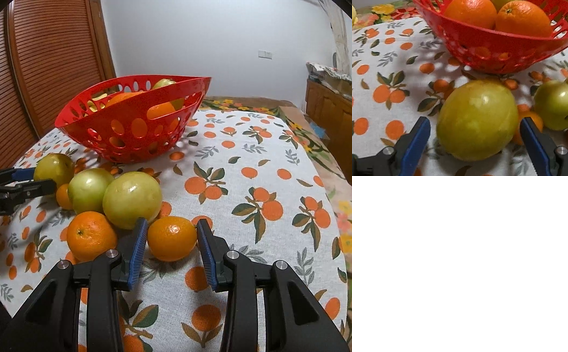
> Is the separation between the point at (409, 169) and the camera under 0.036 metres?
no
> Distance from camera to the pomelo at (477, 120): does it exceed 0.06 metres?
yes
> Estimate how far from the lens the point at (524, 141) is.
I'd say 0.097 metres.
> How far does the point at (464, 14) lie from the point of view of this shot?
The point at (464, 14) sits about 0.183 metres away.
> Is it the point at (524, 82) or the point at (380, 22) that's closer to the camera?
The point at (524, 82) is nearer the lens.
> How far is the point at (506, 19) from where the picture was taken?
It's 0.169 metres away.
